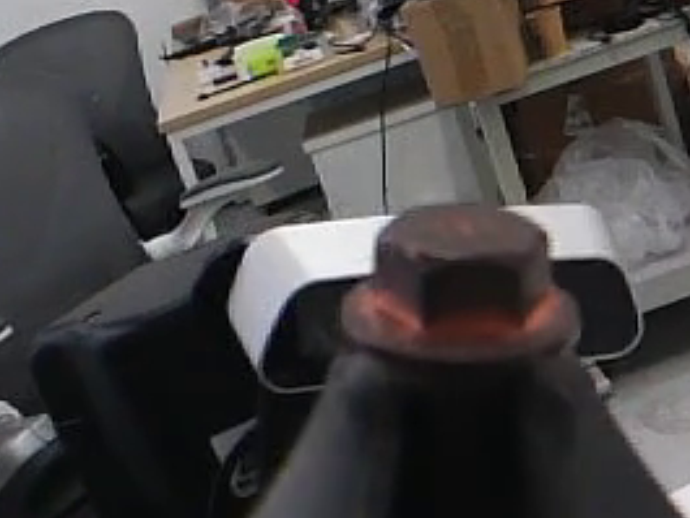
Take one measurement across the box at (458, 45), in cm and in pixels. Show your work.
Real size ≈ 18.3 cm
Edges: (421, 58), (522, 24)
Size in the image = √((522 − 421)² + (58 − 24)²) = 107 px
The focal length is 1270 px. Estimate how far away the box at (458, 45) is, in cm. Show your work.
Distance = focal length × real size / size in the image = 1270 × 18.3 / 107 = 217.2 cm
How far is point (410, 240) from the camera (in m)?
0.10
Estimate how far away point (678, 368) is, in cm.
243.8
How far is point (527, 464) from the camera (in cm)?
10.0
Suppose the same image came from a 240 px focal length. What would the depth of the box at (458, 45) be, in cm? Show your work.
Distance = focal length × real size / size in the image = 240 × 18.3 / 107 = 41.0 cm
